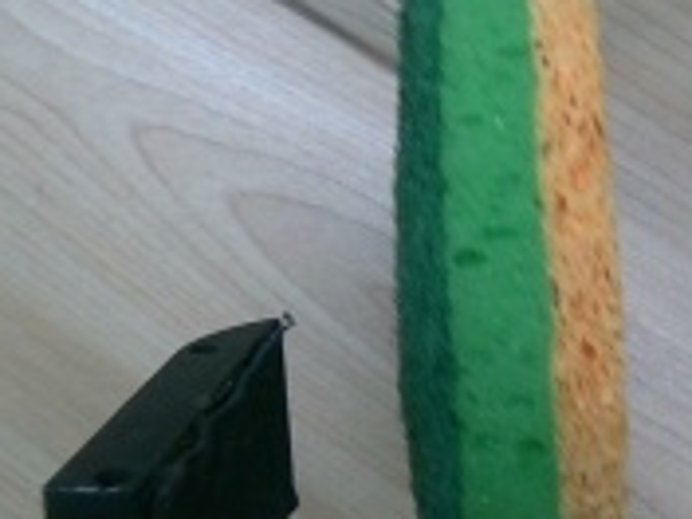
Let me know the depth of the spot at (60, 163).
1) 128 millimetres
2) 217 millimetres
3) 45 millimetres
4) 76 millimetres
2)
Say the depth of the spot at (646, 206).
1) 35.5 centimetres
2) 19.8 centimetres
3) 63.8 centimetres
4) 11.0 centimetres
2)
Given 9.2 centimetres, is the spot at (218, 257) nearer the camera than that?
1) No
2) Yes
1)
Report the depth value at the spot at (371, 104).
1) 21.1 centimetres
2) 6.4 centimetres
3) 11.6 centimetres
1)
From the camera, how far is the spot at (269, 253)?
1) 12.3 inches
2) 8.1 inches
2)
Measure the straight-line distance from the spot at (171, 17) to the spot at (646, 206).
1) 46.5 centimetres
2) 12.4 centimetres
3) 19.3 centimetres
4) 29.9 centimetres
2)
